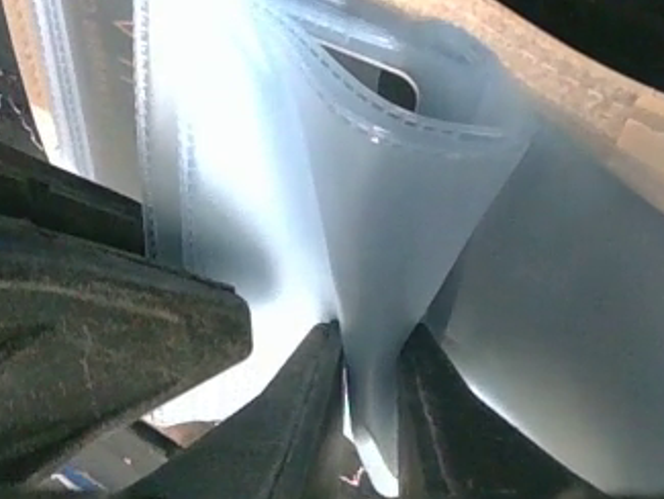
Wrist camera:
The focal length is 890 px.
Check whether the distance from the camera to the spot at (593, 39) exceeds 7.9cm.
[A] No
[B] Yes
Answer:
B
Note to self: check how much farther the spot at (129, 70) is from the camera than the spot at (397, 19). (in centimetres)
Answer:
2.4cm
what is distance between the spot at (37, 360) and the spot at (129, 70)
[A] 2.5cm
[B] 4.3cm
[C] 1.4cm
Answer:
B
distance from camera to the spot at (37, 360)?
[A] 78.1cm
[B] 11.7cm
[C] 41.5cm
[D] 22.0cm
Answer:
B
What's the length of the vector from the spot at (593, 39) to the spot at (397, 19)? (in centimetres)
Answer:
2.3cm
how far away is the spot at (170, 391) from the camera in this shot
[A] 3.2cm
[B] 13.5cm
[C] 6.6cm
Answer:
B
